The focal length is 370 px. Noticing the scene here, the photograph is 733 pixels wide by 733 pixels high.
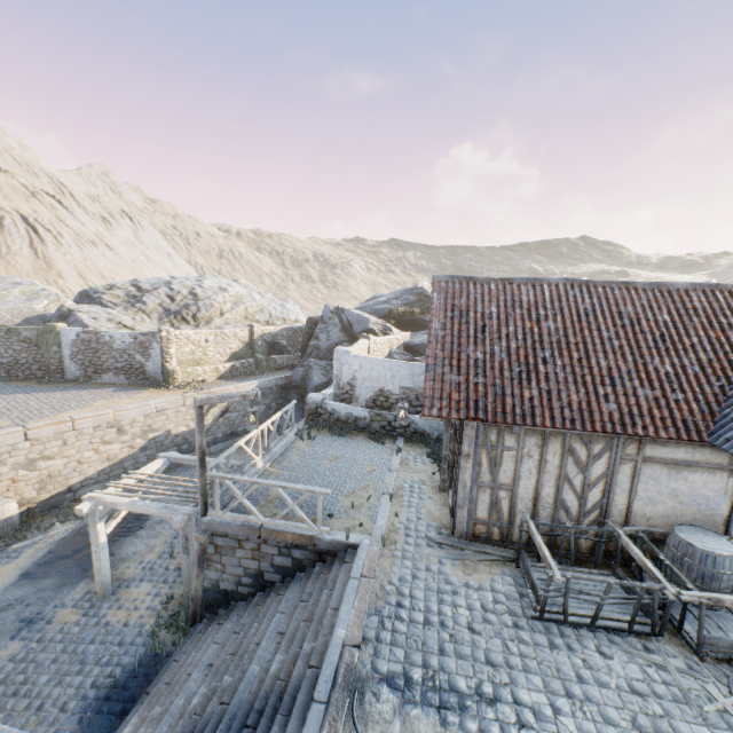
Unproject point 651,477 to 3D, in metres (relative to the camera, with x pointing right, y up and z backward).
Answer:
(5.72, -2.22, -7.36)

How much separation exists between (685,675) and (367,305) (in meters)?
26.3

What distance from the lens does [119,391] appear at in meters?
19.2

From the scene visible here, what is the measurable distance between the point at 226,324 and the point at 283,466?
65.7 feet

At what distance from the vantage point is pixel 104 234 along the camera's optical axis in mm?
62625

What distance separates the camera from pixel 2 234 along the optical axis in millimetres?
42719

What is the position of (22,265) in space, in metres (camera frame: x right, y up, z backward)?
(-39.53, 11.64, -42.09)

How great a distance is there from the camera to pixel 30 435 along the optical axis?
1365 cm

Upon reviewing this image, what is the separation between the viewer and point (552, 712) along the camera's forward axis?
4.93m

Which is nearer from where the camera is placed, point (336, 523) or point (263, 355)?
point (336, 523)

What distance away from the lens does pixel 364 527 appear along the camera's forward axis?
28.6ft

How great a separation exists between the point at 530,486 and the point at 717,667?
356 cm

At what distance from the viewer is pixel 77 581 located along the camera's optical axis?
10.9m

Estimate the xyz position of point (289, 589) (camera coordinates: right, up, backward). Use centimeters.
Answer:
(-172, -496, -816)

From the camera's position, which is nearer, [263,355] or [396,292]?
[263,355]

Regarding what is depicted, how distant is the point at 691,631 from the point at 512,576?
2.77 m

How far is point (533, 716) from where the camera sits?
4.88 meters

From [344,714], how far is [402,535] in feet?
12.9

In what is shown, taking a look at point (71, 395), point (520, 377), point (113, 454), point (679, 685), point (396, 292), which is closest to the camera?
point (679, 685)

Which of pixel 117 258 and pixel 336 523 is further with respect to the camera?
pixel 117 258

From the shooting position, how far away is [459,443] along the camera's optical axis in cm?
862

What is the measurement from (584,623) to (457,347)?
565 centimetres

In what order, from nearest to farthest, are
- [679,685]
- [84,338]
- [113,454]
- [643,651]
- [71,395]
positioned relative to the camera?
[679,685]
[643,651]
[113,454]
[71,395]
[84,338]
